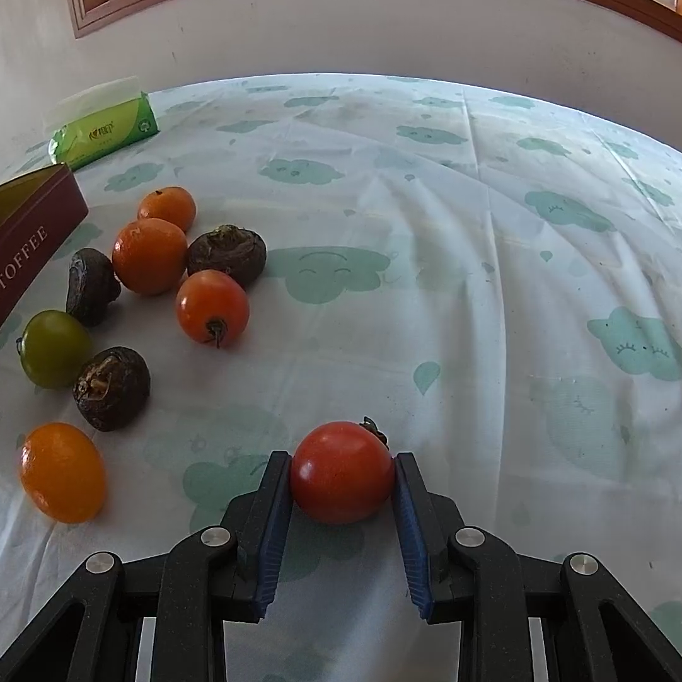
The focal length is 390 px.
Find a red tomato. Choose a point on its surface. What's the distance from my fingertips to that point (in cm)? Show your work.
Where the fingertips would meet: pixel (343, 469), depth ≈ 12.9 cm
Red tomato: pixel (343, 469), depth ≈ 10.3 cm
Ahead = object depth - fingertip depth = 10.3 - 12.9 = -2.6 cm
Right of the fingertips ≈ 0.0 cm
Down from the fingertips ≈ -0.8 cm
Straight-line distance = √(ahead² + right² + down²) = √((-2.6)² + 0.0² + (-0.8)²) = 2.7 cm
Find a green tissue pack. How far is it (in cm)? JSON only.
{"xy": [102, 119], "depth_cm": 31.7}
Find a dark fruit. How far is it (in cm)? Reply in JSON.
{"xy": [112, 386], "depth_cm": 13.2}
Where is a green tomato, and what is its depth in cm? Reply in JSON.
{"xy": [56, 346], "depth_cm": 13.8}
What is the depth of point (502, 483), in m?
0.12
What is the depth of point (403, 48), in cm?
57.2
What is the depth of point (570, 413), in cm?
13.7
